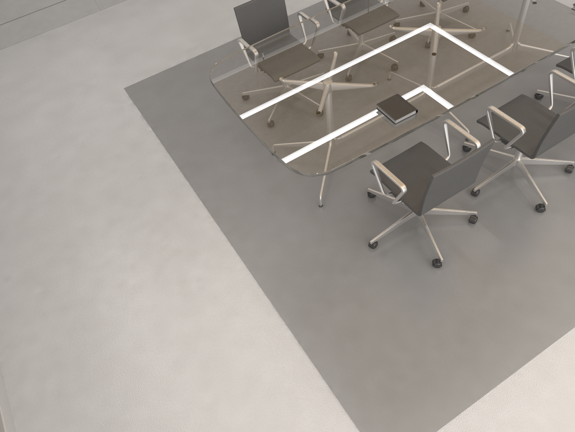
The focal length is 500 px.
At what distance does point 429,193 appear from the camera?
263 cm

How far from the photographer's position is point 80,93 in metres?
4.62

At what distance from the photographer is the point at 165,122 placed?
4.22 metres

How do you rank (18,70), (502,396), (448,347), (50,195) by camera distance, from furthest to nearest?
1. (18,70)
2. (50,195)
3. (448,347)
4. (502,396)

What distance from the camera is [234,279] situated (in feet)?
10.5

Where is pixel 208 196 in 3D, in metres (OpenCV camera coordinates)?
(-0.58, -0.15, 3.65)

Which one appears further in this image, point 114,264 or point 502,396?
point 114,264

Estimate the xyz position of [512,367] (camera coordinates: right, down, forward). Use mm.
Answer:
(1201, 803, 2653)

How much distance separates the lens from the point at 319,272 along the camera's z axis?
315cm

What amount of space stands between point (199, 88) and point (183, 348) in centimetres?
246

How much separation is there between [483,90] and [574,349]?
1.53 metres

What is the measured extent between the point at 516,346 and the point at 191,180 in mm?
2446

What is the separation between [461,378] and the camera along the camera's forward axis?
2.65 meters

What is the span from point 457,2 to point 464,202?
1446 millimetres

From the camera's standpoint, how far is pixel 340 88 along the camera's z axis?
3.11m

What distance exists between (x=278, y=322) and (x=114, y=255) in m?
1.27

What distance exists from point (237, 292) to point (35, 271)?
4.72 ft

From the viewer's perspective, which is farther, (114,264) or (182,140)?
(182,140)

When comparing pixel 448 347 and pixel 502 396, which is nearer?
pixel 502 396

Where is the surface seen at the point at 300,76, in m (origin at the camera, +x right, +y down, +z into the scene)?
(0.08, -0.91, 3.23)

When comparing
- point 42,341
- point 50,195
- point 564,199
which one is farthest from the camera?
point 50,195

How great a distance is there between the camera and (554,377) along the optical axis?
2600mm

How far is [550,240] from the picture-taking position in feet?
10.2
